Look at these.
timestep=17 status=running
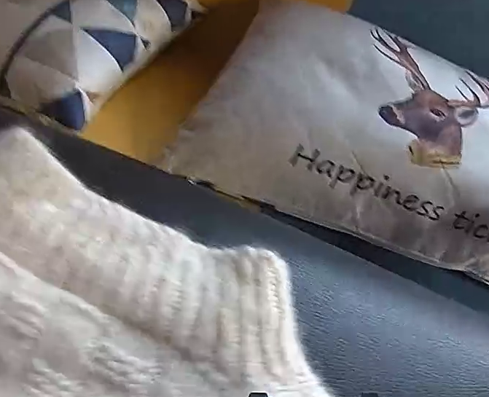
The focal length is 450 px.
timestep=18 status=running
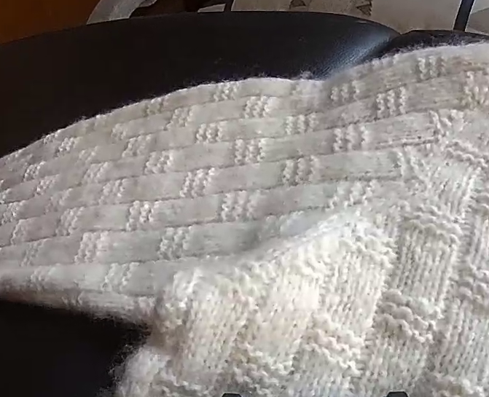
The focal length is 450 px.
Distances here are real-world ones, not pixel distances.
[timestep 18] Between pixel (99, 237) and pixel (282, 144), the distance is three inches.
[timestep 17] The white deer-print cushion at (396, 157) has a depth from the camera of seventeen inches.
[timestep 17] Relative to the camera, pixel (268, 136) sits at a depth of eighteen inches.
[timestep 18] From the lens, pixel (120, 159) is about nine inches away.
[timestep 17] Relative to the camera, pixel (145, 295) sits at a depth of six inches.
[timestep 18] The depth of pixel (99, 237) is seven inches.
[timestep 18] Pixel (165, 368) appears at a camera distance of five inches.
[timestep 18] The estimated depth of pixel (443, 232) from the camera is five inches.
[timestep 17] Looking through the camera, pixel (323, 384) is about six inches away.
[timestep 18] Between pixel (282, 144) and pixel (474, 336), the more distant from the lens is pixel (282, 144).
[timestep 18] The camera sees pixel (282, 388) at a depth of five inches.
